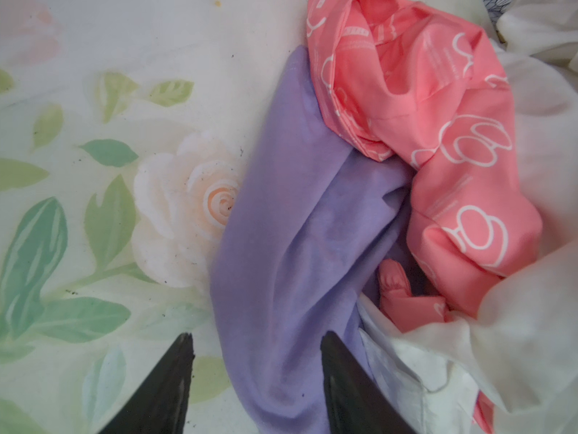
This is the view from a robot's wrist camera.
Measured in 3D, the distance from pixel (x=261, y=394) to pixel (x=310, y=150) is 15 centimetres.
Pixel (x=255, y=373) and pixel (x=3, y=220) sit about 15 centimetres from each other.
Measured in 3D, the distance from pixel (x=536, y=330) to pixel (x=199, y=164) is 20 centimetres.
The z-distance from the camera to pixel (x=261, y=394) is 14 centimetres.
